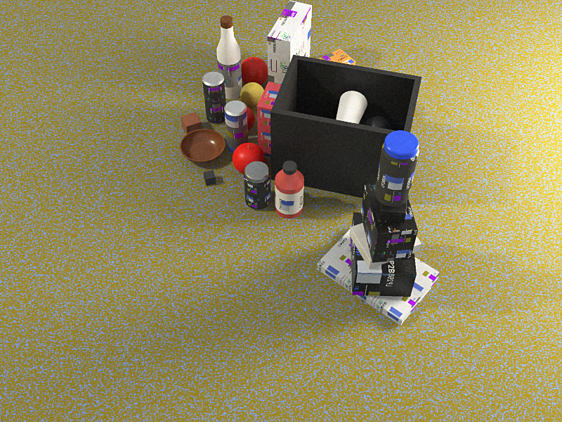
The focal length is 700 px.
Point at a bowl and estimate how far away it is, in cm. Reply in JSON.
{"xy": [202, 145], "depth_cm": 173.8}
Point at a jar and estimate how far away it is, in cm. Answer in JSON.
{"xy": [396, 168], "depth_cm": 120.3}
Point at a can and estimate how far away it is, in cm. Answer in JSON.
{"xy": [214, 96], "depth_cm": 171.5}
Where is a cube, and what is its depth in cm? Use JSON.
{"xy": [209, 178], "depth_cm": 164.4}
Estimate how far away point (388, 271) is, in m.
1.384
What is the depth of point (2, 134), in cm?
176.5
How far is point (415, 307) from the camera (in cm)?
145.4
